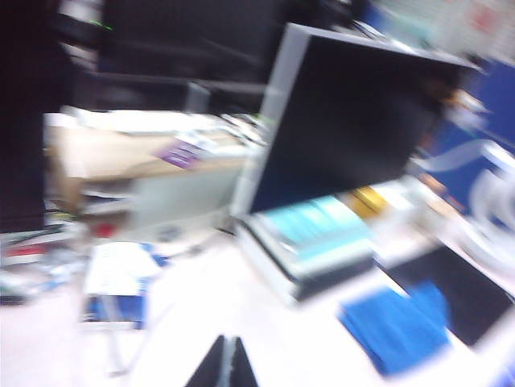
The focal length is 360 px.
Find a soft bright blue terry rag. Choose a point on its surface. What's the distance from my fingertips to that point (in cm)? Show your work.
Where the fingertips would meet: pixel (228, 341), depth: about 9.5 cm
Soft bright blue terry rag: pixel (399, 330), depth: about 73.6 cm
Forward = object depth - fingertip depth = 73.6 - 9.5 = 64.1 cm
Right of the fingertips: about 28.0 cm
Down from the fingertips: about 23.3 cm
Straight-line distance = sqrt(forward^2 + right^2 + down^2) = sqrt(64.1^2 + 28.0^2 + 23.3^2) = 73.7 cm
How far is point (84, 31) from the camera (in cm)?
63.6
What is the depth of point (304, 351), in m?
0.66
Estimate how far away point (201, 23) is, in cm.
75.1
